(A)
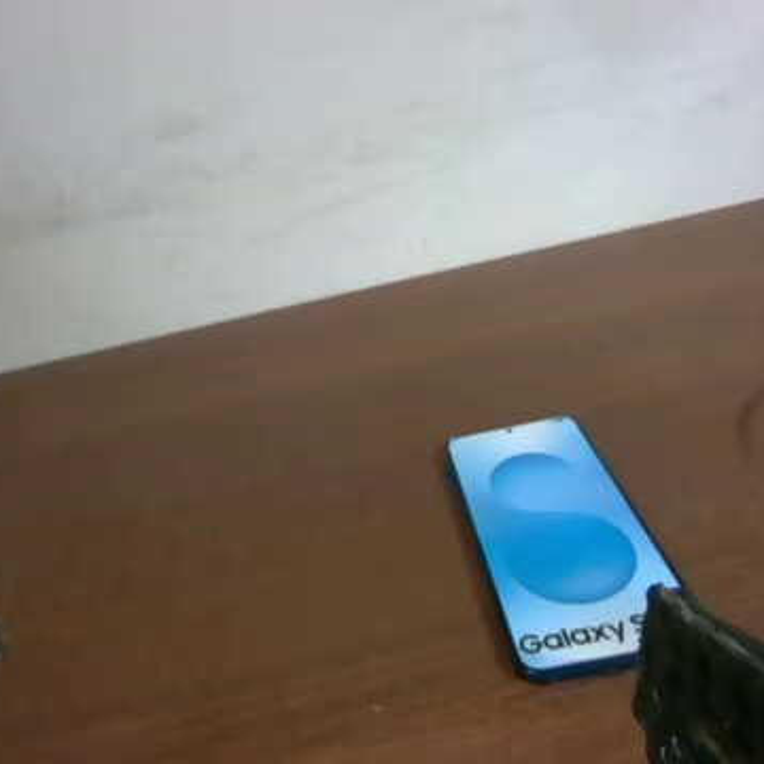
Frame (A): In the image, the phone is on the right.
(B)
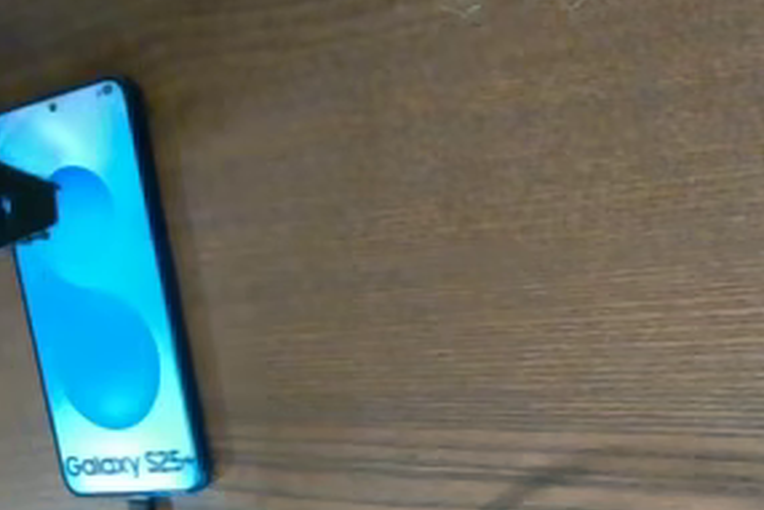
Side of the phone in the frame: left.
